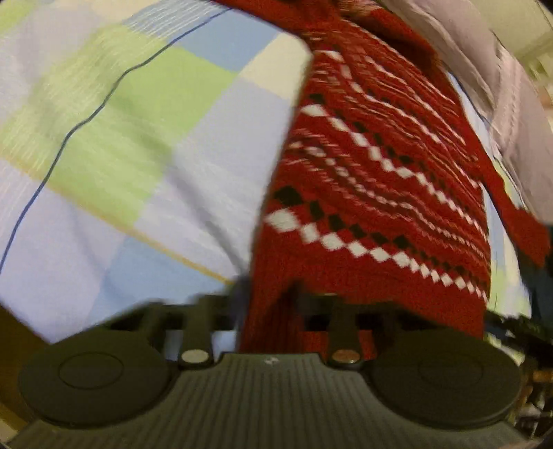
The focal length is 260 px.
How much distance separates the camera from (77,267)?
12.2 centimetres

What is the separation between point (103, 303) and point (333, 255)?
5.91 inches

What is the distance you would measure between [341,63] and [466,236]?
0.857 feet

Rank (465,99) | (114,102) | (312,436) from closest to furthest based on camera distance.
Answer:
(312,436), (114,102), (465,99)

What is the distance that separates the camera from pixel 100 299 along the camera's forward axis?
0.409 feet

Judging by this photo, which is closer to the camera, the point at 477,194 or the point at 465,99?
the point at 477,194

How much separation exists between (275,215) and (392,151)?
151 millimetres

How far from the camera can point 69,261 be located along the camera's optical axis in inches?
4.73

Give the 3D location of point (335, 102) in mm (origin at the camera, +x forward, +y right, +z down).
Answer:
(227, 61, -120)

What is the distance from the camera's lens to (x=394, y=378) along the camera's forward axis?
5.2 cm

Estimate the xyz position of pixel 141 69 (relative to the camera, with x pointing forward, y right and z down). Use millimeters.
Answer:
(163, -103, -126)

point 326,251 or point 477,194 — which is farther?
point 477,194

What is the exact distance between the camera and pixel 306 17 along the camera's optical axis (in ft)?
0.870

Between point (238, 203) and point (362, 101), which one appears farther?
point (362, 101)

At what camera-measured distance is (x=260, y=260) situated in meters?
0.161

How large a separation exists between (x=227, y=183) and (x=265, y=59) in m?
0.146

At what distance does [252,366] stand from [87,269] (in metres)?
0.120

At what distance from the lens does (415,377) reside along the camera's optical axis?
0.050 m

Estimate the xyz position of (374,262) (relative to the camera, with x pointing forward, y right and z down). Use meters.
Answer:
(0.187, 0.077, 0.026)

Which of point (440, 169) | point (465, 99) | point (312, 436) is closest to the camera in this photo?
point (312, 436)

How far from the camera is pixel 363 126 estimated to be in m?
0.229

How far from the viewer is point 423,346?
61mm

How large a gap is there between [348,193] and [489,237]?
374 mm
